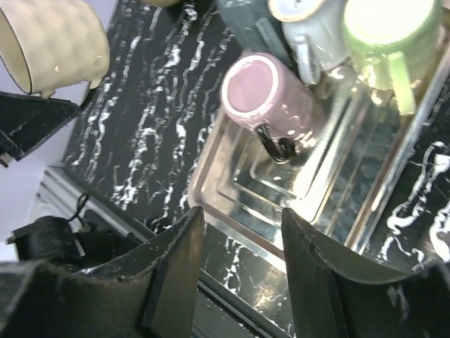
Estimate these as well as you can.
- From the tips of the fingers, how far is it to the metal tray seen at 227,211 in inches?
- 11.0 inches
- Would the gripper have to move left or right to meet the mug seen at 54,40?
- left
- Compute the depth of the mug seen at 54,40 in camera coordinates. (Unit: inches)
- 10.8 inches
